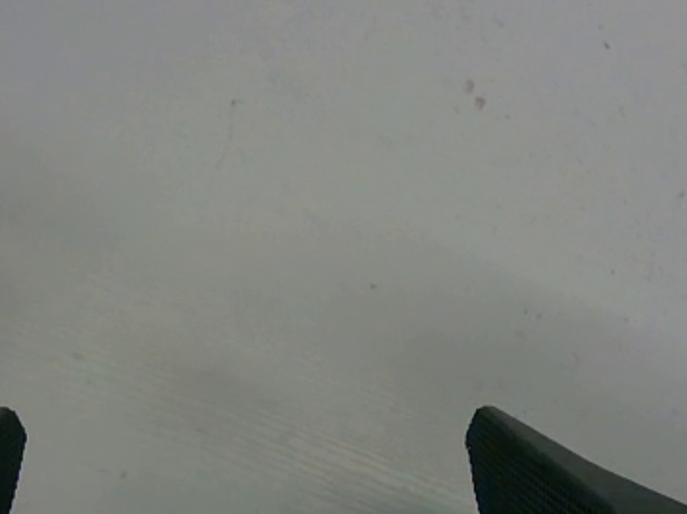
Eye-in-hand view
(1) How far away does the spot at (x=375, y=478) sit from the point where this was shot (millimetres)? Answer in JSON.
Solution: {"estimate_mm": 365}
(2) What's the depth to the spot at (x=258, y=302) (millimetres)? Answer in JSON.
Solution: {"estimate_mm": 378}
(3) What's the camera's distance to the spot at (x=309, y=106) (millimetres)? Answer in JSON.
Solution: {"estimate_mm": 421}
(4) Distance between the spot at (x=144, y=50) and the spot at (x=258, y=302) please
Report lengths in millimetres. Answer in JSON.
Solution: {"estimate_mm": 150}
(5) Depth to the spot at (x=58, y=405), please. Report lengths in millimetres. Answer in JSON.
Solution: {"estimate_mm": 336}
